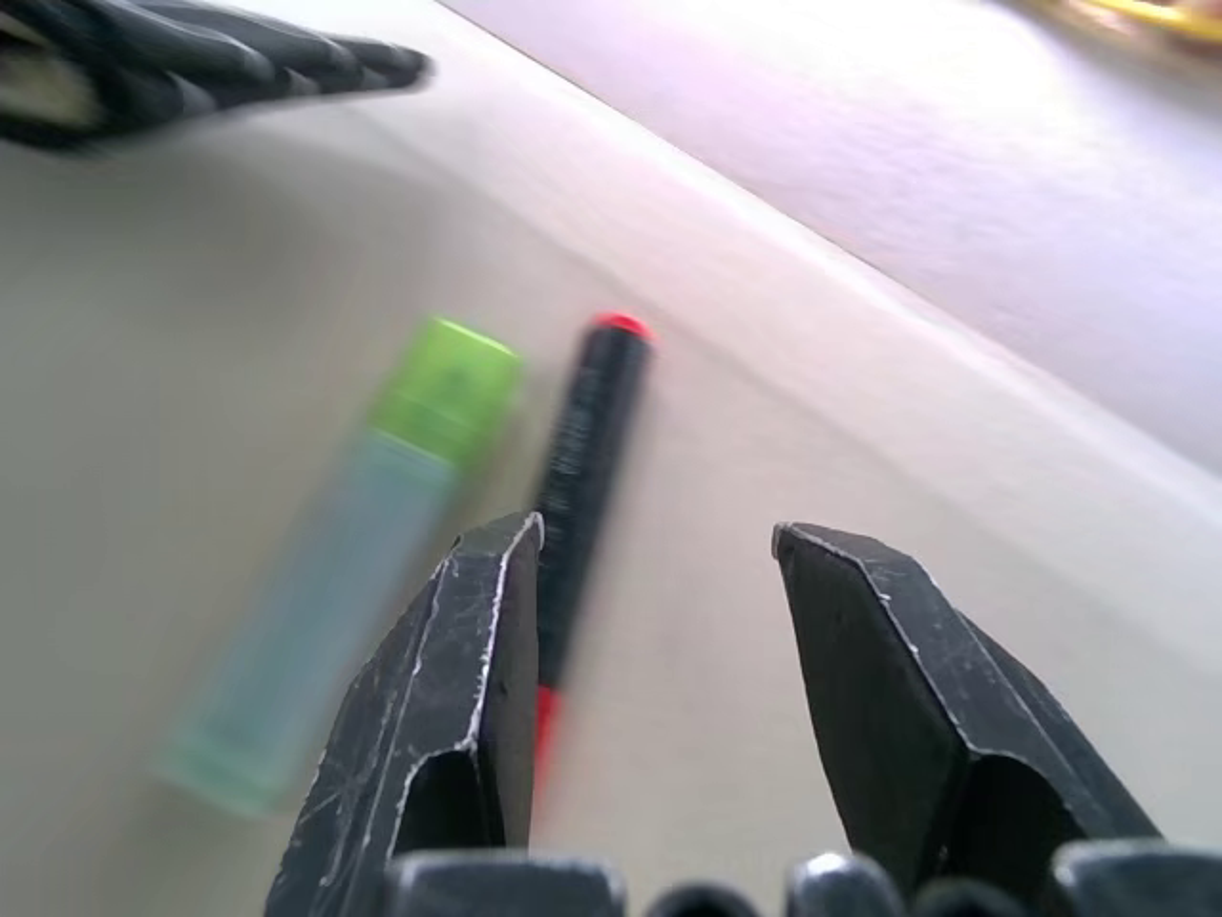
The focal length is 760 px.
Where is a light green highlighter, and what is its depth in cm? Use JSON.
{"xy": [252, 726], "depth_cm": 14.8}
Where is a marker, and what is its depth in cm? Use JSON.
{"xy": [604, 386], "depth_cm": 18.5}
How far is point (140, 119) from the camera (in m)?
0.174
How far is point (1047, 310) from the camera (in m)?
0.233
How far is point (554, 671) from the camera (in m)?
0.155
